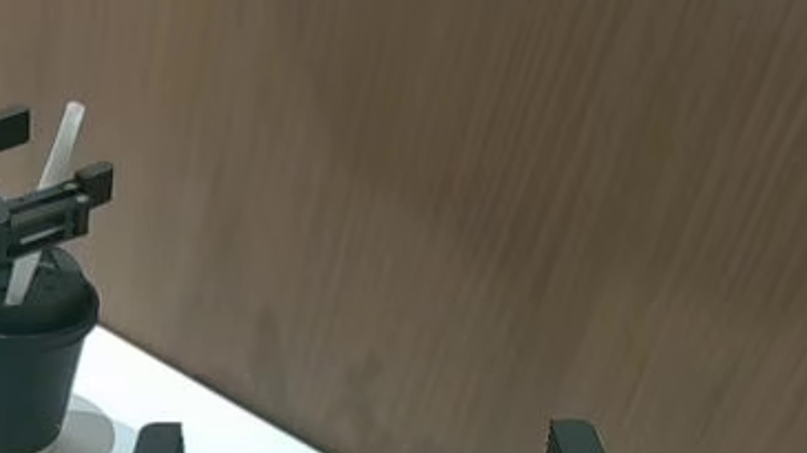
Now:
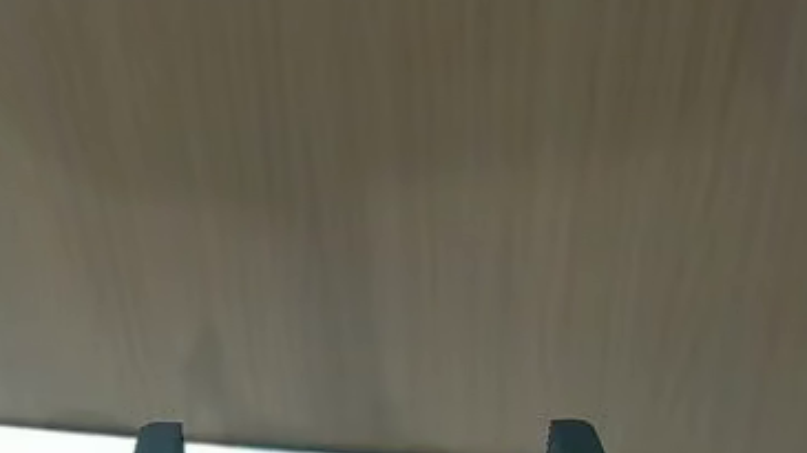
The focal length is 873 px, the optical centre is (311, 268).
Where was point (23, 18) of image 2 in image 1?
[358, 4]
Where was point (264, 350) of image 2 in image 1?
[432, 389]
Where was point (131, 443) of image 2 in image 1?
[266, 425]
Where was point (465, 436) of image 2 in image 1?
out of view
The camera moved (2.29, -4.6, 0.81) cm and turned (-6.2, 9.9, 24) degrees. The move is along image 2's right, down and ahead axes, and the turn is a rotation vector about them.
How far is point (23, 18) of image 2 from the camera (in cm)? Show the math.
Same point in image 1: (358, 4)
Lens distortion: small
Corrected for the turn = (358, 4) rotated by (6.2, -9.9, -24) degrees = (71, -70)
Shift in y = -70 − 18 = -88 px
Pixels from centre = -70 − 268 = -338 px
Depth = (focal length × move down − pixels from centre × move ahead) ÷ shift = (873 × (-4.6) − (-338) × 0.81) ÷ (-88) = (-4015.8 − (-273.78)) ÷ (-88) = -3742.02 ÷ (-88) = 42.5 cm
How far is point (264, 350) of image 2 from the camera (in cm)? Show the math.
Same point in image 1: (432, 389)
Lens distortion: small
Corrected for the turn = (432, 389) rotated by (6.2, -9.9, -24) degrees = (303, 268)
Shift in y = 268 − 350 = -82 px
Pixels from centre = 268 − 268 = 0 px
Depth = (focal length × move down − pixels from centre × move ahead) ÷ shift = (873 × (-4.6) − 0 × 0.81) ÷ (-82) = (-4015.8 − 0) ÷ (-82) = -4015.8 ÷ (-82) = 49.0 cm
